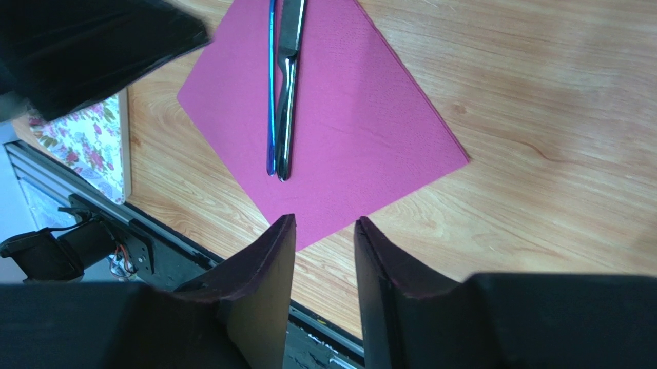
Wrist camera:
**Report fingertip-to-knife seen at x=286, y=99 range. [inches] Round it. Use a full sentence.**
The gap between the jaw tips and the knife seen at x=286, y=99 is about 6 in.

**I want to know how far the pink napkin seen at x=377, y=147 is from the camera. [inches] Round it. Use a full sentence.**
The depth of the pink napkin seen at x=377, y=147 is 10 in.

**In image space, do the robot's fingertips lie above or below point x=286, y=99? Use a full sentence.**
The robot's fingertips appear below point x=286, y=99 in the camera image.

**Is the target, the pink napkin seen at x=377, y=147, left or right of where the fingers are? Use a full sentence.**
With the gripper as reference, the pink napkin seen at x=377, y=147 sits to the right.

